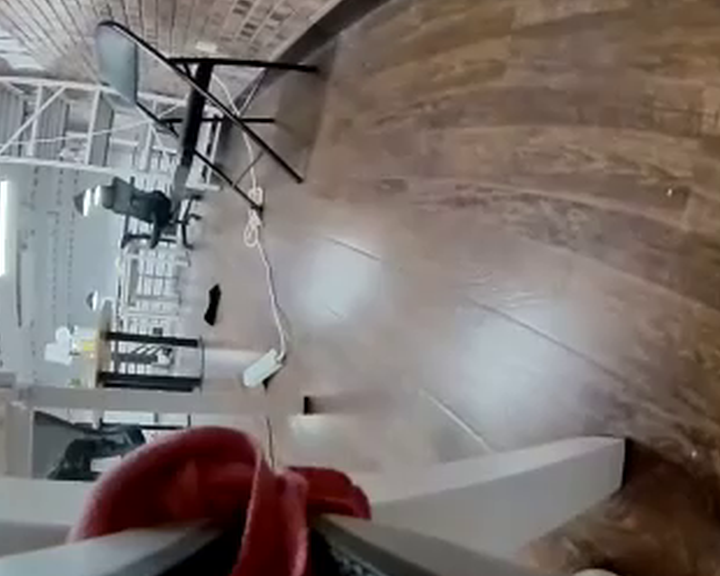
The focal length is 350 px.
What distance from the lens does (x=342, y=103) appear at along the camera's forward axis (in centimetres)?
100.3

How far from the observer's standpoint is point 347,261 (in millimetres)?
862

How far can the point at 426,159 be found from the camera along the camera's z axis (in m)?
0.68

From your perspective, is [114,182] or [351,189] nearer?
[351,189]

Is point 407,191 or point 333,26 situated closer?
point 407,191

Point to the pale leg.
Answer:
(502,486)

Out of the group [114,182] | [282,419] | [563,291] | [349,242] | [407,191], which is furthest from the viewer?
[114,182]

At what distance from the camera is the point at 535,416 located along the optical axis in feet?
1.38

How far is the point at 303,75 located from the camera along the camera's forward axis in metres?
1.32

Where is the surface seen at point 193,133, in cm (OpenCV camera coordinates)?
(-50.6, -51.2, 101.2)

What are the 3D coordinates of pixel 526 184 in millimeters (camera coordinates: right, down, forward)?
(235, -147, 491)

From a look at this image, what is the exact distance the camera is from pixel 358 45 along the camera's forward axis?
957 millimetres

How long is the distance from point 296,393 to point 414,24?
3.277 ft

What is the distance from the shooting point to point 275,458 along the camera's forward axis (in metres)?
1.02

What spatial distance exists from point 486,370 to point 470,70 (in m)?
0.51

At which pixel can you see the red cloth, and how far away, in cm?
(226, 500), 8.9 cm

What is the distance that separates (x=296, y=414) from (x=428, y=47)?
0.92 m

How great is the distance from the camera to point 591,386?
1.225 ft

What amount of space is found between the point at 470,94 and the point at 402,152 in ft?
0.61
